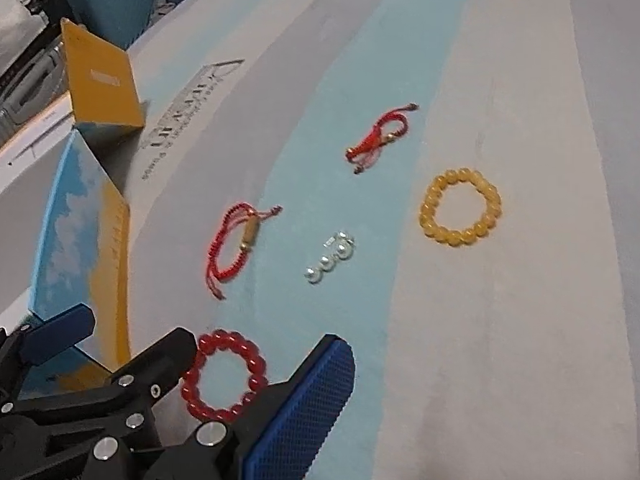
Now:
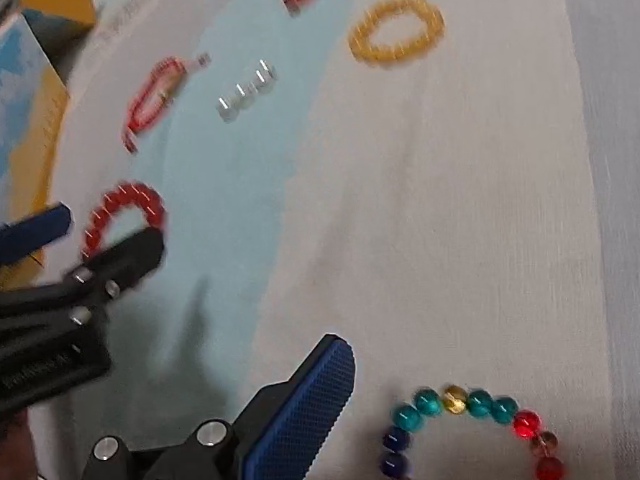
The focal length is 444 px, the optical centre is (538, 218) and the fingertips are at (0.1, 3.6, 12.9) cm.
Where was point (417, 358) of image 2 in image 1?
out of view
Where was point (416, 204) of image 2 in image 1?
[497, 379]
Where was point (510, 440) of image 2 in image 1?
out of view
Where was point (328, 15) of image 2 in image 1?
[392, 178]
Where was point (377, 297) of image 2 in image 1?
[473, 451]
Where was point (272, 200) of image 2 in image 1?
[375, 367]
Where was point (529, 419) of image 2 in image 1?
out of view
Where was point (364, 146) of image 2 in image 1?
[448, 325]
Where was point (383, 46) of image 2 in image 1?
[451, 226]
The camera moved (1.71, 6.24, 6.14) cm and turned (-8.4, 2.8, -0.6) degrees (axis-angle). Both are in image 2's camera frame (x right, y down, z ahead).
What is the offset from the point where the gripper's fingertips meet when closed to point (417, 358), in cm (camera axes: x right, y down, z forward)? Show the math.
Match in image 1: out of view, so can't triangulate
Estimated depth ~ 15.9 cm
Right of the camera ~ -4.6 cm
Down from the camera ~ 5.4 cm
Offset = (right, down, depth) - fingertips = (-4.6, 5.4, 15.9) - (0.1, 3.6, 12.9) = (-4.7, 1.8, 3.0) cm
Between the fingers? no
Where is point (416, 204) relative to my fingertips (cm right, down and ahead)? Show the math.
Match in image 1: (497, 379)
Lens distortion: too large to triangulate
Estimated depth ~ 19.1 cm
Right of the camera ~ -5.4 cm
Down from the camera ~ -0.6 cm
Offset = (right, down, depth) - fingertips = (-5.4, -0.6, 19.1) - (0.1, 3.6, 12.9) = (-5.5, -4.2, 6.2) cm
Between the fingers? no
